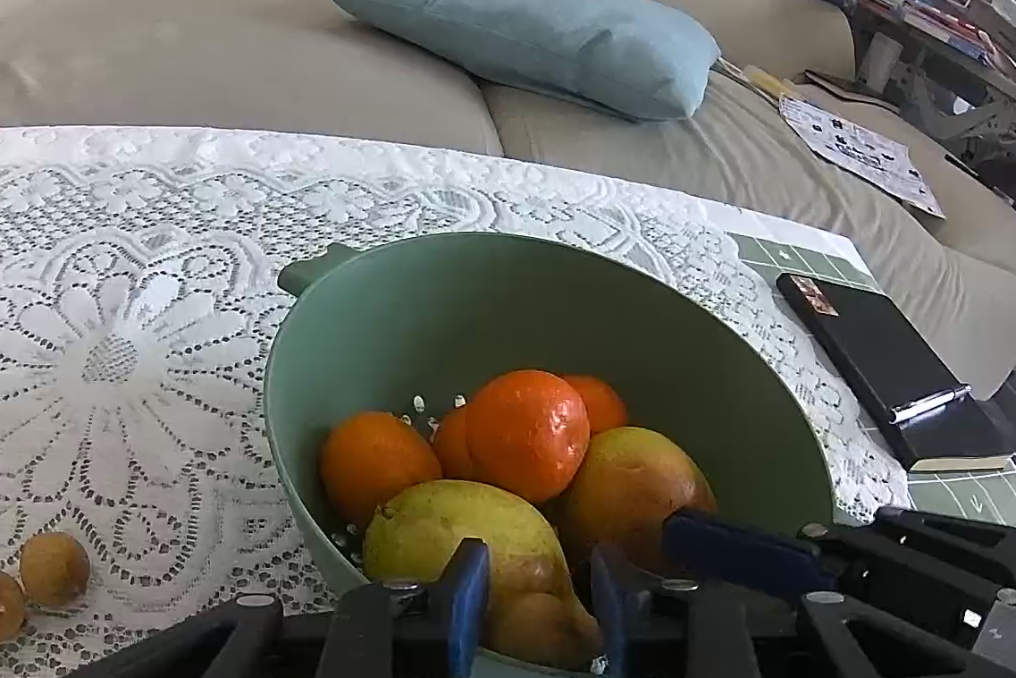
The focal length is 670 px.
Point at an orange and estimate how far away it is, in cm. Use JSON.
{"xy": [373, 453], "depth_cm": 22.3}
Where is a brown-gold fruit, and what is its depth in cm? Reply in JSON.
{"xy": [632, 478], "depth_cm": 23.2}
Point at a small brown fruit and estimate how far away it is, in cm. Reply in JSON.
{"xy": [51, 559], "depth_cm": 17.5}
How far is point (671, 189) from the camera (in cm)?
61.3
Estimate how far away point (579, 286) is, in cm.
29.2
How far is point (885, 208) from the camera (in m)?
0.849
